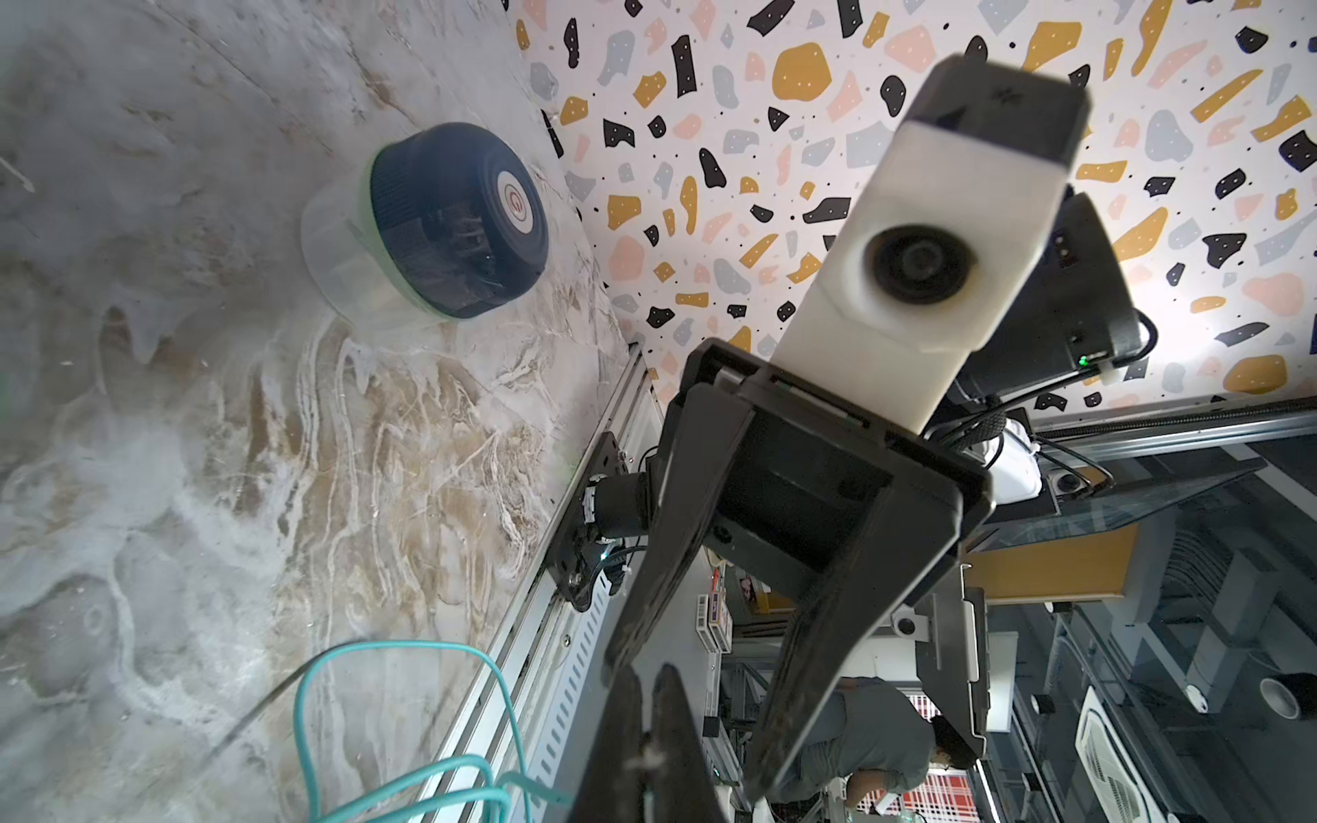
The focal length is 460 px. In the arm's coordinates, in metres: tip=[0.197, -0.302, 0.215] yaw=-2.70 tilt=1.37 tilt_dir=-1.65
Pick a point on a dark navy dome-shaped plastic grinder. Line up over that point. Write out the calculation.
Dark navy dome-shaped plastic grinder: pixel (457, 221)
Spot straight below the gripper: (117, 706)
Gap right in the picture ≈ -0.005 m, ignoring height (the point only appears right of the landing spot because of the viewpoint)
Gap up in the picture ≈ 0.185 m
Picture right, in the arm's axes = (cos(yaw), sin(yaw)) = (cos(-2.70), sin(-2.70)) = (-0.904, -0.427)
Picture up, in the arm's axes = (-sin(yaw), cos(yaw)) = (0.427, -0.904)
Move = gap right × picture right + gap up × picture up = -0.005 × (-0.904, -0.427) + 0.185 × (0.427, -0.904) = (0.084, -0.165) m
New position = tip + move = (0.197, -0.302) + (0.084, -0.165) = (0.281, -0.467) m
Distance to move = √(0.084² + (-0.165)²) = 0.185 m
Already lined up (within 0.02 m)? 0.185 ≥ 0.02, so no
